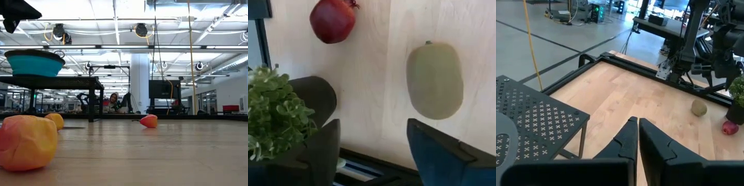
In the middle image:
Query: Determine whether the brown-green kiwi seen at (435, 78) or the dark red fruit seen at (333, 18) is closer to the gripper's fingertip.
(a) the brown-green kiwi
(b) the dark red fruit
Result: (a)
